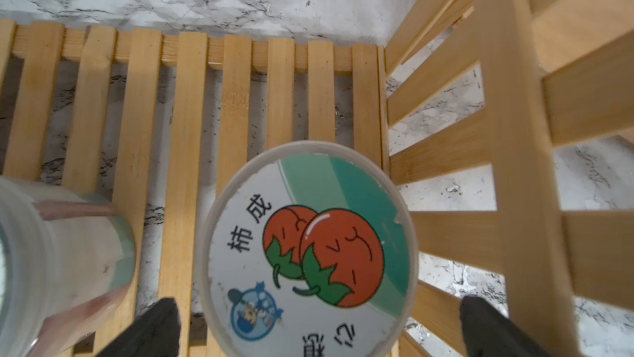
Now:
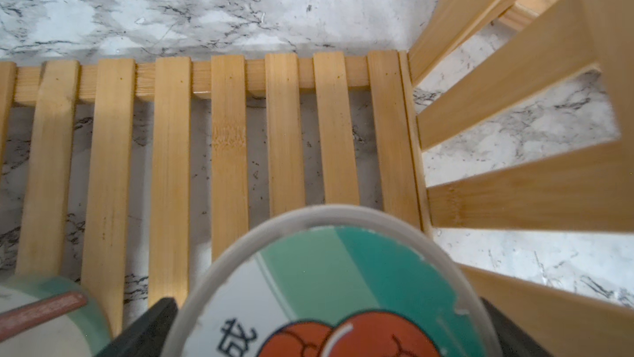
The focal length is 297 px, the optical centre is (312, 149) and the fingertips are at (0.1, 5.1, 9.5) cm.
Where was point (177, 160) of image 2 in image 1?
[193, 116]
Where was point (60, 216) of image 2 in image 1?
[97, 150]
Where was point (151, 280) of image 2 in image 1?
[166, 207]
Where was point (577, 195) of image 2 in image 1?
[468, 143]
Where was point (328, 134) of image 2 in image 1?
[315, 107]
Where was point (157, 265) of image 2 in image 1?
[173, 195]
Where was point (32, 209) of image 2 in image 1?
[75, 142]
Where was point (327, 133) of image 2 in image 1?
[314, 106]
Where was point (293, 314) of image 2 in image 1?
[295, 200]
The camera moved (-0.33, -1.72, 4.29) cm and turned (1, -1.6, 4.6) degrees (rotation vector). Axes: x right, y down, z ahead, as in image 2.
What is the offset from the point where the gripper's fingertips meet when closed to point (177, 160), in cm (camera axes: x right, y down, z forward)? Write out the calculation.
Match in image 1: (193, 116)
Lens distortion: small, but non-square pixels can throw off triangulation
Depth by eye ≈ 16.2 cm
Right of the camera = (x - centre x) · depth / focal length = (177 - 312) · 16.2 / 297 = -7.4 cm
Down from the camera = (y - centre y) · depth / focal length = (160 - 149) · 16.2 / 297 = 0.6 cm
From the fingertips = (right, down, depth) - fingertips = (-7.4, 0.6, 16.2) - (0.1, 5.1, 9.5) = (-7.5, -4.5, 6.7) cm
Is that point where the fingertips would close? no
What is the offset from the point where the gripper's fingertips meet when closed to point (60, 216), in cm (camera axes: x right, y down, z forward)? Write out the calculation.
Match in image 1: (97, 150)
Lens distortion: small
Without the rotation = (97, 150) rotated by (-1, 1.6, -4.6) degrees = (110, 172)
Parallax in x = 110 - 60 = 50 px
Pixels from centre = 110 - 312 = -202 px
Depth = (focal length · move right - pixels from centre · move ahead) / parallax = (297 · (-0.33) - (-202) · 4.29) / 50 = (-98.01 - (-866.58)) / 50 = 768.57 / 50 = 15.4 cm
Right of the camera ≈ -13.1 cm
Down from the camera ≈ 3.3 cm
From the fingertips = (right, down, depth) - fingertips = (-13.1, 3.3, 15.4) - (0.1, 5.1, 9.5) = (-13.2, -1.8, 5.9) cm
Is that point where the fingertips would close? no
